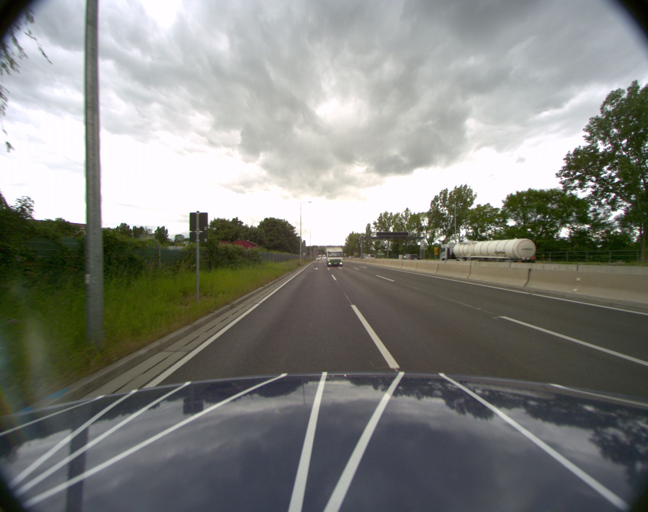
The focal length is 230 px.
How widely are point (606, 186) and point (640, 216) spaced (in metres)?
4.20

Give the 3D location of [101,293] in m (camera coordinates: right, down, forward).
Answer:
(-6.17, 0.96, 6.29)

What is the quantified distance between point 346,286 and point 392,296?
3483mm

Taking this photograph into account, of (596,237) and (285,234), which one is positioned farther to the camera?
(285,234)

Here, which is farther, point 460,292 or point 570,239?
point 570,239

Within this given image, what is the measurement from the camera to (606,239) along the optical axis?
29.3 meters

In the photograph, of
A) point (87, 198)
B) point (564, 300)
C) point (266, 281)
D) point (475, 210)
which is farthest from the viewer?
point (475, 210)

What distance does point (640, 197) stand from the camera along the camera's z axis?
21.5m

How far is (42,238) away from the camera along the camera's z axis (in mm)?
6292

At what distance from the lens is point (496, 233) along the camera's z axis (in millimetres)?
38046

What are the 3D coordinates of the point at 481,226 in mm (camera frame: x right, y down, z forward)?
(29189, -5962, 42501)

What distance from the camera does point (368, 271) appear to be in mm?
21072

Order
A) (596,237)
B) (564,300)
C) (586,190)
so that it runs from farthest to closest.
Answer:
(596,237) > (586,190) > (564,300)

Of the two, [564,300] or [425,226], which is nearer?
[564,300]

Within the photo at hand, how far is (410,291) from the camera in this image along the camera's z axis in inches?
385

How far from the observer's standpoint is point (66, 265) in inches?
259

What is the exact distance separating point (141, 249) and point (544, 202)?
45.7 meters

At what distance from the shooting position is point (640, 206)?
2288 centimetres

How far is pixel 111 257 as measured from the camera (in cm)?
819

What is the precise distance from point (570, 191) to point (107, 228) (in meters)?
42.4

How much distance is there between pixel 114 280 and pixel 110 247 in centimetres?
139

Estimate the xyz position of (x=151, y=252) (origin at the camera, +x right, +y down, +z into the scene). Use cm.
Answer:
(-780, -28, 1022)

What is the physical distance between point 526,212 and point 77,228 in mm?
44904
